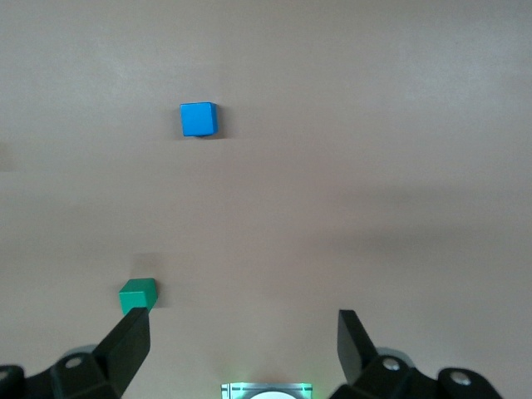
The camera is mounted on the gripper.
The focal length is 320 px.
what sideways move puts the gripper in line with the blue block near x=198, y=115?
94 mm to the left, more or less.

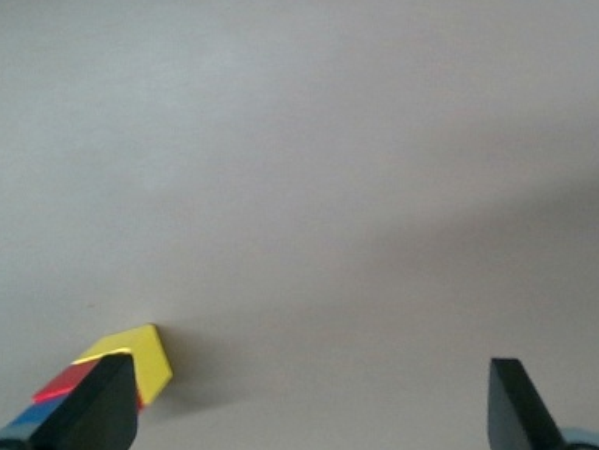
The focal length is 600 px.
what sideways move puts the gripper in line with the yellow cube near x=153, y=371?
153 mm to the left, more or less.

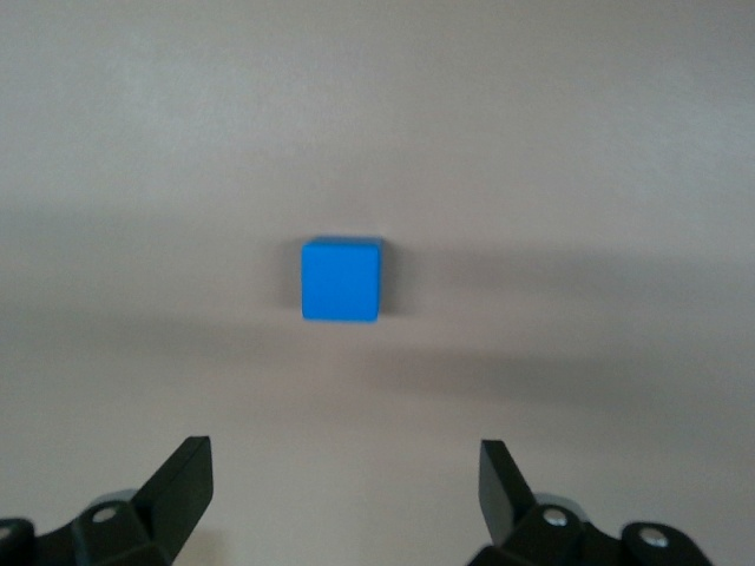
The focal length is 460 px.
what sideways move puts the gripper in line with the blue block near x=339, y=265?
14 mm to the left, more or less.

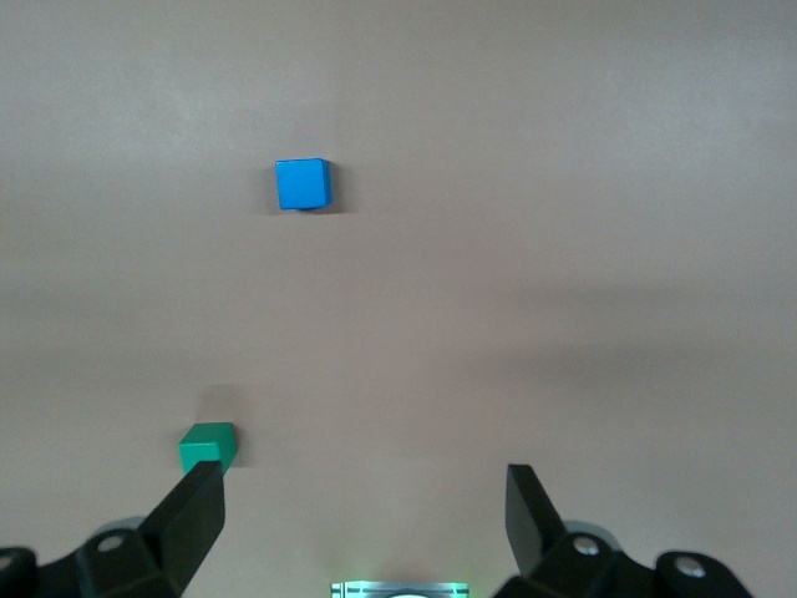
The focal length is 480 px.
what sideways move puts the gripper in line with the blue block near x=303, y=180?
87 mm to the left, more or less.

